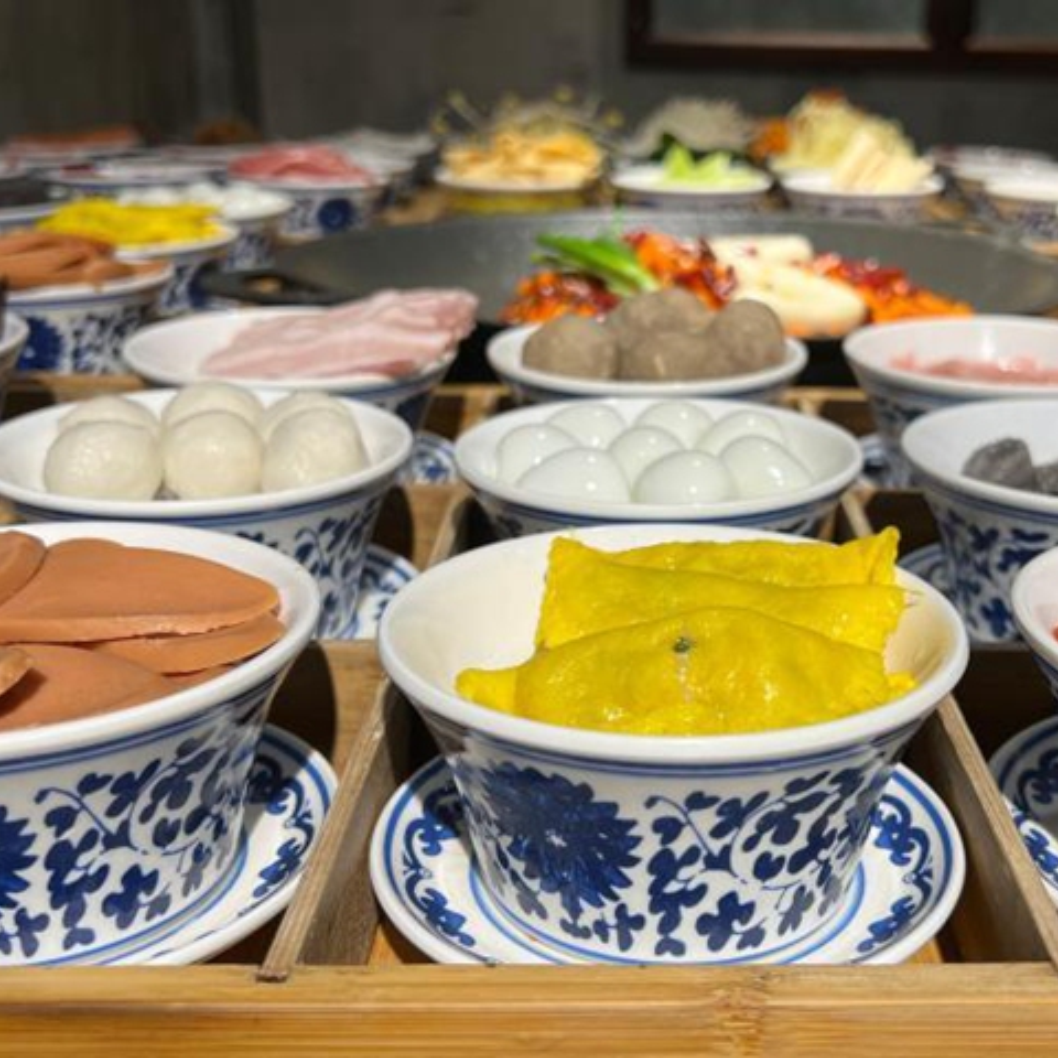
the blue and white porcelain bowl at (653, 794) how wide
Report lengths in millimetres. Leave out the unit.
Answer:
102
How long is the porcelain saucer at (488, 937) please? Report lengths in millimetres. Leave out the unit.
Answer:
129
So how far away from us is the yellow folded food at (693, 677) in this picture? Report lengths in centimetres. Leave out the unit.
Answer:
38.9
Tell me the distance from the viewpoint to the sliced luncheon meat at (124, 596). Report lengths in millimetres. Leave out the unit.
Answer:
416
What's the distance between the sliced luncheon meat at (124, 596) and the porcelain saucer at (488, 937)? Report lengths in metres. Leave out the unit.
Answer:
0.110
